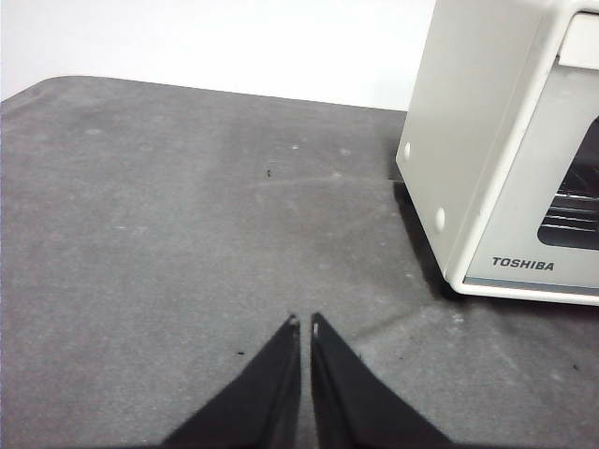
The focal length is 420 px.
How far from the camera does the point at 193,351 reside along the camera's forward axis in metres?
0.255

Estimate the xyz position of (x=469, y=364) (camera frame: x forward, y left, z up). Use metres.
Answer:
(0.270, -0.103, -0.088)

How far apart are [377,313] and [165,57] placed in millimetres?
560

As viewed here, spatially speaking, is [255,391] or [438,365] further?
[438,365]

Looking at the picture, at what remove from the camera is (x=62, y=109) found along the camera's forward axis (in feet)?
1.808

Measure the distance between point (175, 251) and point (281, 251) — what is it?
0.272 feet

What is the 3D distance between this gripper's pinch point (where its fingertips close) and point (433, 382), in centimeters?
16.6

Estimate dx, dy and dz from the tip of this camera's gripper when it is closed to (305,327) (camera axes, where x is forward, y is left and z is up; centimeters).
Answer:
(15.8, 0.2, -3.9)

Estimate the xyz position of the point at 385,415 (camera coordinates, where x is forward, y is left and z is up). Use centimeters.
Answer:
(7.2, -1.3, -3.2)

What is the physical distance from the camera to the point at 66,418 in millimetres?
212

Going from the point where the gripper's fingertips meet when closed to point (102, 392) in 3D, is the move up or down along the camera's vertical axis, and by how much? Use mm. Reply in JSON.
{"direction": "down", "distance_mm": 59}

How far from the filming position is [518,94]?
0.217 m

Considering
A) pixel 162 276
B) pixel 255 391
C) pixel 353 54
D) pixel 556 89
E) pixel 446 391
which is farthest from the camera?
pixel 353 54

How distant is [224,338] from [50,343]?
99 mm

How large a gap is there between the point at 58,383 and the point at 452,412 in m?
0.216

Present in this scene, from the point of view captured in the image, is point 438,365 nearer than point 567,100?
No

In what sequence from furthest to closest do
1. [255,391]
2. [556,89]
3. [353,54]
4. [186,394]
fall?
[353,54], [186,394], [556,89], [255,391]

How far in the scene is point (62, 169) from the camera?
420 mm

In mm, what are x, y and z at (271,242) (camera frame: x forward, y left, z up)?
(356, 29, -15)

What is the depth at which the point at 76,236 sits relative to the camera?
0.334 m

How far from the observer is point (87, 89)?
62.6 centimetres

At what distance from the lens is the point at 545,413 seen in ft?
0.806

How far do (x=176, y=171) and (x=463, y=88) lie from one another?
0.289 meters

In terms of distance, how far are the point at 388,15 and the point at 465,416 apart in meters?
0.573

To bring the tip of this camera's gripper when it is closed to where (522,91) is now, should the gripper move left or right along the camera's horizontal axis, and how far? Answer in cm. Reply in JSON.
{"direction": "right", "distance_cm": 10.7}

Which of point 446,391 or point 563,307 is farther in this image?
point 563,307

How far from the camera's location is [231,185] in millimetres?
432
